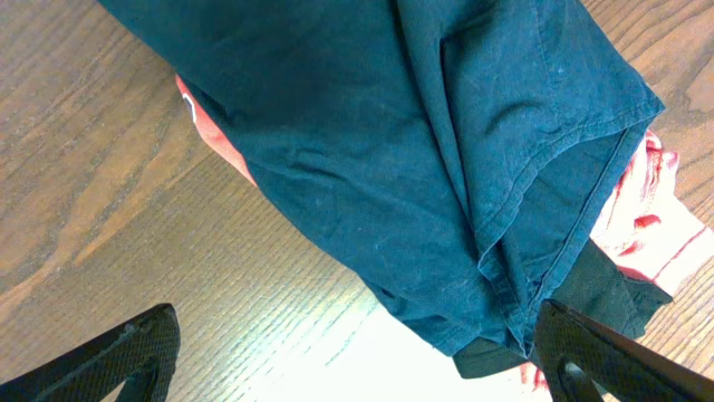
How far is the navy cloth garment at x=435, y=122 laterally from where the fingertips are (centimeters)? Just about 4.8 centimeters to the right.
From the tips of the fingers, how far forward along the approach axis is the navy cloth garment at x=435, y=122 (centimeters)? Close to 14.3 centimeters.
